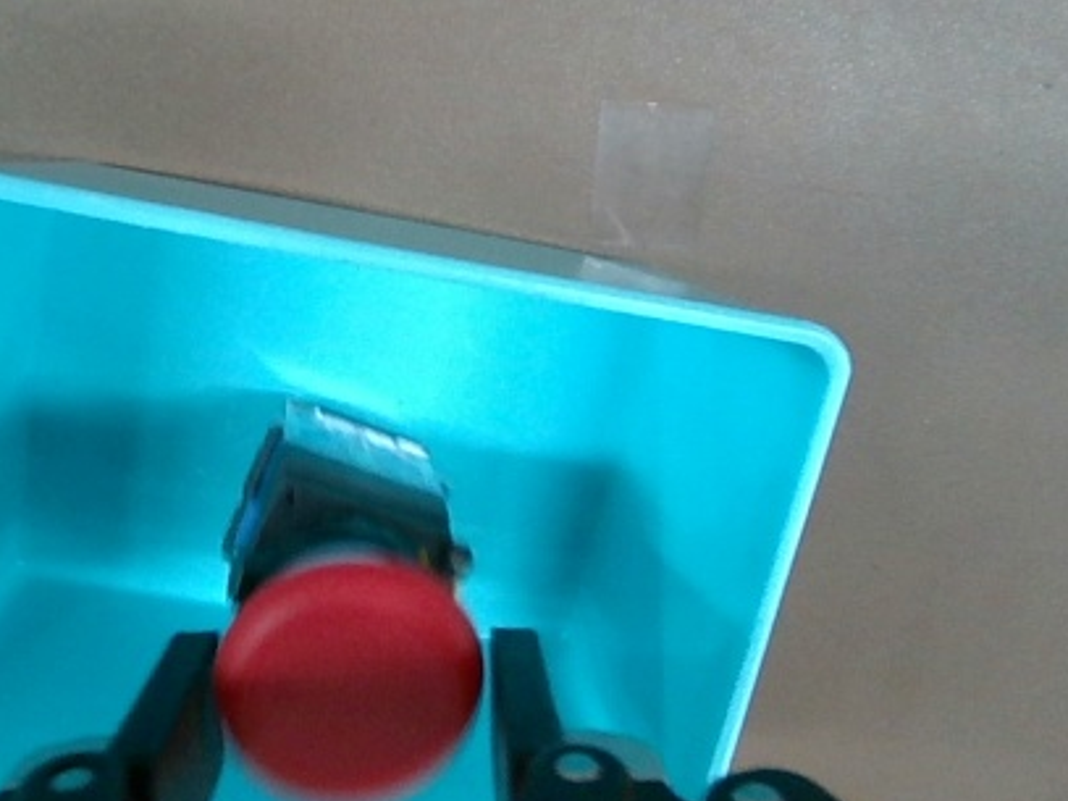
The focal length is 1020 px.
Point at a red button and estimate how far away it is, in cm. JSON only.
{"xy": [350, 660], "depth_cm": 13.7}
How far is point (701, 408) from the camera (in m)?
0.185
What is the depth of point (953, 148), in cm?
21.0
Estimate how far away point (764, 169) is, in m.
0.208
